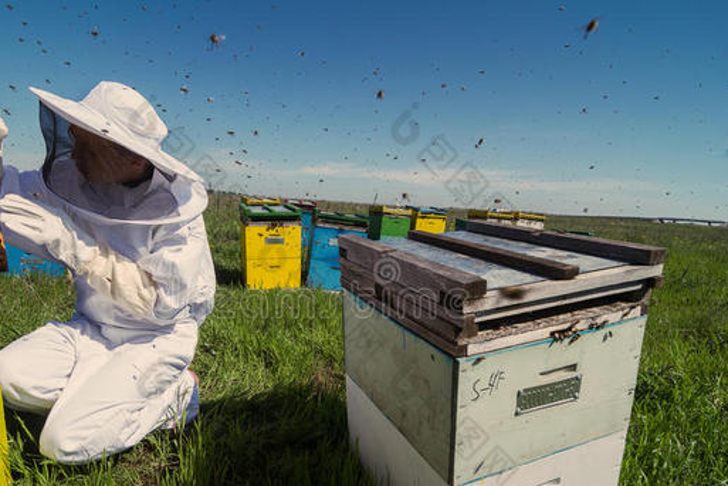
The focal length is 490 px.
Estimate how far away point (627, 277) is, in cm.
97.9
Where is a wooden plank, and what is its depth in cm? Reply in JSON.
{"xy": [574, 243], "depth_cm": 115.5}
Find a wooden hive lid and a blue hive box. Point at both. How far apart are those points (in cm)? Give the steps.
Wooden hive lid: at (493, 277), depth ≈ 95.7 cm
Blue hive box: at (331, 246), depth ≈ 363.4 cm
Offset in the image plane ≈ 37.9 cm
Depth offset = 363.4 - 95.7 = 267.7 cm
Total distance = √(offset in the image plane² + depth offset²) = √(37.9² + 267.7²) = 270.4 cm
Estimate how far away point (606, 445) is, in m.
1.097
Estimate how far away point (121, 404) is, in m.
1.313
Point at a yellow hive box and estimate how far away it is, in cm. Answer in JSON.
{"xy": [271, 253], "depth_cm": 342.8}
